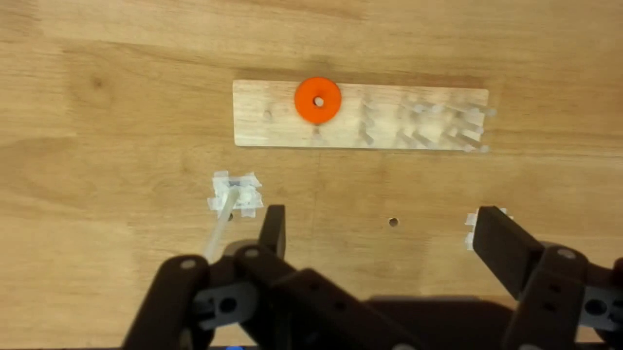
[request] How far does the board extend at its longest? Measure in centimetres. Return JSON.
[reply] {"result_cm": 22.5}
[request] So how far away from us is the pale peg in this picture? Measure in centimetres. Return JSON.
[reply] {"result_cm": 29.1}
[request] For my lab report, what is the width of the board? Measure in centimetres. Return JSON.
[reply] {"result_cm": 5.4}
